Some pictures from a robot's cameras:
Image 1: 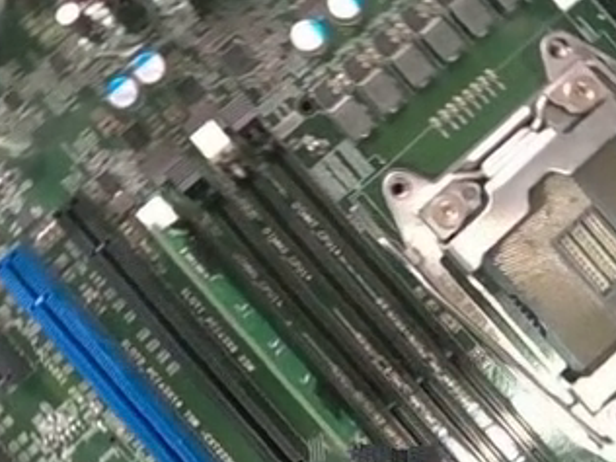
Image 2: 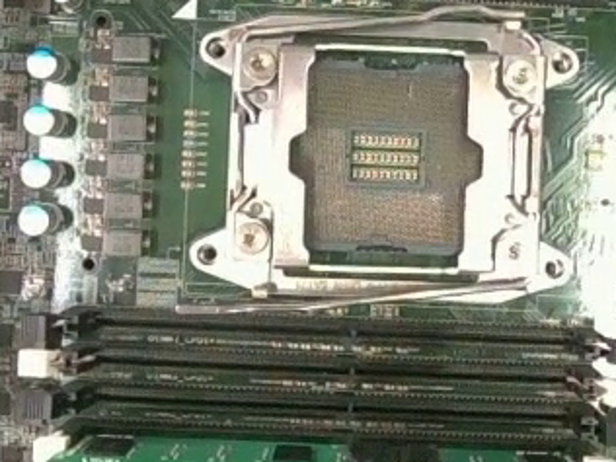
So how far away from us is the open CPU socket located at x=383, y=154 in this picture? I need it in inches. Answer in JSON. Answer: {"answer_in": 8.1}
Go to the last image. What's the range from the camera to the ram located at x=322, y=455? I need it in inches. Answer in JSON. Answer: {"answer_in": 7.9}
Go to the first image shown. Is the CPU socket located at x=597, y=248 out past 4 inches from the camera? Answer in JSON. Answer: {"answer": true}
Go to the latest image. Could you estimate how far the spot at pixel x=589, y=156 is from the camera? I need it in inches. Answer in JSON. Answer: {"answer_in": 8.1}
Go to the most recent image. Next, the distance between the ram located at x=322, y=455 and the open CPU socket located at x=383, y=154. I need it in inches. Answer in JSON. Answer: {"answer_in": 3.1}
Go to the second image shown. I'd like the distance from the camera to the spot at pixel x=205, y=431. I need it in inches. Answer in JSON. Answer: {"answer_in": 8.5}
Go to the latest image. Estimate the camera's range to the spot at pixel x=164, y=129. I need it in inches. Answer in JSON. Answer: {"answer_in": 8.3}
